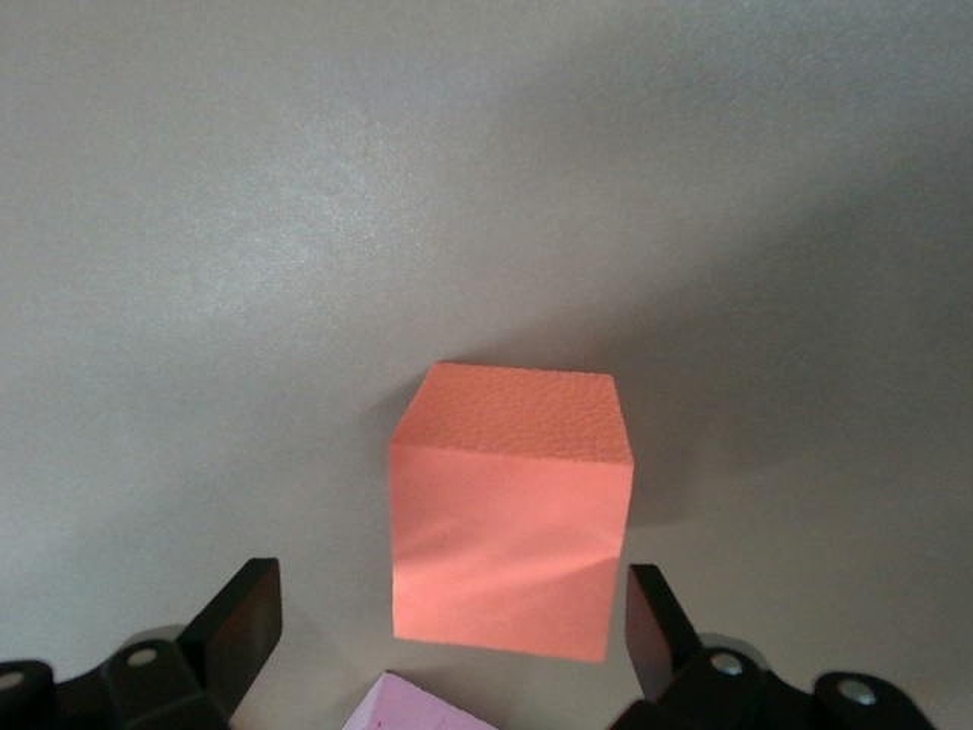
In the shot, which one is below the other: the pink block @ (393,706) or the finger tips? the pink block @ (393,706)
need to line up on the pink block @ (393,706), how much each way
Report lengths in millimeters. left 30 millimeters, then down 79 millimeters
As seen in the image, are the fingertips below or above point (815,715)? above
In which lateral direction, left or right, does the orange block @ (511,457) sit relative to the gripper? right
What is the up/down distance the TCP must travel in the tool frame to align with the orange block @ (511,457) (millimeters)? up 43 millimeters
